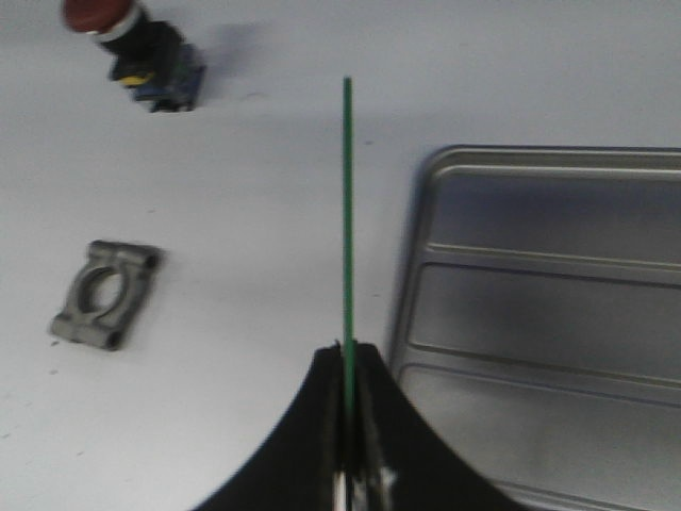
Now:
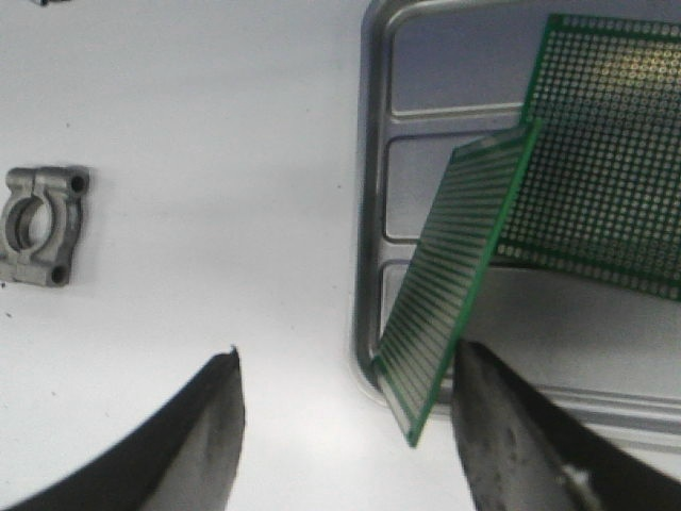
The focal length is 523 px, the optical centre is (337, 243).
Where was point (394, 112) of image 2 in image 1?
[429, 243]
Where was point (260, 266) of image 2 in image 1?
[298, 354]
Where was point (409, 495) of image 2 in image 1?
out of view
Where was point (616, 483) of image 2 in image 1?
on the gripper
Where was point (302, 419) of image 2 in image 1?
hidden
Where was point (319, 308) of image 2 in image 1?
hidden
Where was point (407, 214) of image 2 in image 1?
[431, 326]
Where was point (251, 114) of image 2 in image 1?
[310, 227]
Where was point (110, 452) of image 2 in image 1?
on the gripper
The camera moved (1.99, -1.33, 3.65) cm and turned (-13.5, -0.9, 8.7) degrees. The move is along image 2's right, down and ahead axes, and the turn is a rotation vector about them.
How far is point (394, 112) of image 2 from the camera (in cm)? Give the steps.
Same point in image 1: (429, 243)
Lens distortion: small
With the camera's turn undone = (429, 243) rotated by (13.5, 0.9, -8.7) degrees = (430, 102)
Parallax in x = 430 - 394 = 36 px
Pixels from centre = 430 - 337 = 93 px
Depth = (focal length · move right - pixels from centre · move ahead) / parallax = (523 · 1.99 - 93 · 3.65) / 36 = (1040.77 - 339.45) / 36 = 701.32 / 36 = 19.5 cm
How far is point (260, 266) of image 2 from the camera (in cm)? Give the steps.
Same point in image 1: (298, 354)
Lens distortion: small
With the camera's turn undone = (298, 354) rotated by (13.5, 0.9, -8.7) degrees = (315, 233)
Parallax in x = 315 - 260 = 55 px
Pixels from centre = 315 - 337 = -22 px
Depth = (focal length · move right - pixels from centre · move ahead) / parallax = (523 · 1.99 - (-22) · 3.65) / 55 = (1040.77 - (-80.3)) / 55 = 1121.07 / 55 = 20.4 cm
